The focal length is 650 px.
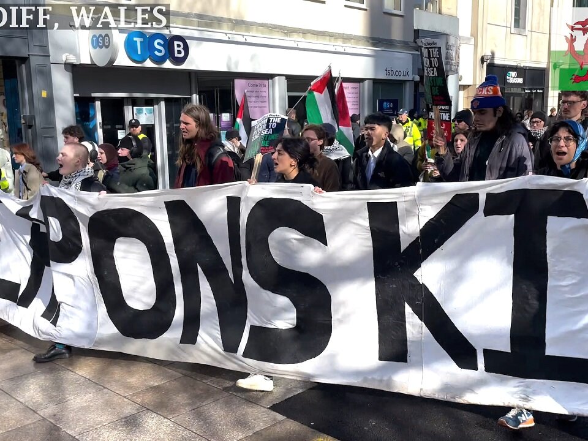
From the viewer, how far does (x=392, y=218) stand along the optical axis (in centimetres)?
385

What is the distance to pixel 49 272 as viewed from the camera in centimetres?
531

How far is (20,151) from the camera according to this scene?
6.96 meters

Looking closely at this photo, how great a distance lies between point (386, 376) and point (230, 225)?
56.5 inches

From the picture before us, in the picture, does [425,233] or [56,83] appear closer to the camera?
[425,233]

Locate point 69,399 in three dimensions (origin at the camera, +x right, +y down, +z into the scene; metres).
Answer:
(-1.51, 1.20, 4.39)

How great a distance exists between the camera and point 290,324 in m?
4.24

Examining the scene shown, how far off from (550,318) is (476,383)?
1.82ft

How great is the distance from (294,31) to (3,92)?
739 centimetres

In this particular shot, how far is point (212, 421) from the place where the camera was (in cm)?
400

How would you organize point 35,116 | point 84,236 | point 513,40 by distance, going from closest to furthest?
point 84,236
point 35,116
point 513,40

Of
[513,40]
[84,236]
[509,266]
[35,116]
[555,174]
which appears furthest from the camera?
[513,40]

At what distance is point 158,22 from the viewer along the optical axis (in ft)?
42.7

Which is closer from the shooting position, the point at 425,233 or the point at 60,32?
the point at 425,233

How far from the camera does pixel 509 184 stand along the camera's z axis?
3.52 meters

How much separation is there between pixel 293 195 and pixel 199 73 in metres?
10.7

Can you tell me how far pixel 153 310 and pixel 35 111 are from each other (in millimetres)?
7739

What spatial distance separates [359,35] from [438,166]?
12.6 metres

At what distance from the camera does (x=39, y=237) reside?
535 cm

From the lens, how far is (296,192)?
13.7 ft

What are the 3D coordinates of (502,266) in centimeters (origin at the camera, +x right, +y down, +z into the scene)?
(115, 25, 356)

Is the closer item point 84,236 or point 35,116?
point 84,236

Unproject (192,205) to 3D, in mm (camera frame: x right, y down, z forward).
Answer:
(-710, -105, 4558)
